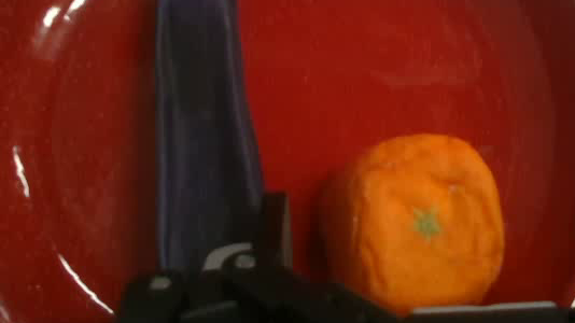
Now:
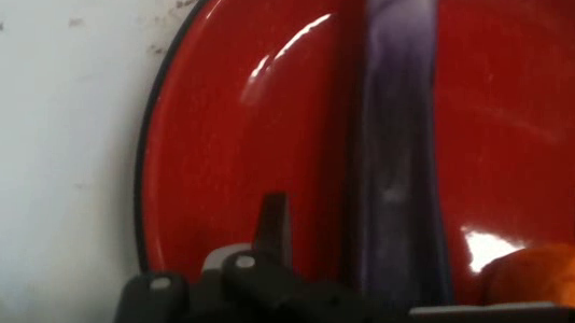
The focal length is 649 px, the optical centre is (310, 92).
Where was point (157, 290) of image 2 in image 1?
on the gripper
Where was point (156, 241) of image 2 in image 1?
out of view
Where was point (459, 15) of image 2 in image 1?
out of view
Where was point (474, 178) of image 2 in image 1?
[301, 100]
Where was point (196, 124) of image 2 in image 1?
out of view
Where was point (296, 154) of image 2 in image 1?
[109, 104]
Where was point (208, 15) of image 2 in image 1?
out of view
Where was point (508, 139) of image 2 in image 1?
[333, 57]
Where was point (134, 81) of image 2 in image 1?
out of view
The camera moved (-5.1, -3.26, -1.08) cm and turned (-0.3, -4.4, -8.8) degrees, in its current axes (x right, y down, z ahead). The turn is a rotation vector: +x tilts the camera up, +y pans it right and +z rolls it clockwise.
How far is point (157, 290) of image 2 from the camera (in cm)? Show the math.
Same point in image 1: it moves with the camera, so can't triangulate
Depth: about 11.8 cm
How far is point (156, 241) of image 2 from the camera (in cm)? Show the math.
Same point in image 1: out of view, so can't triangulate
Depth: about 21.9 cm
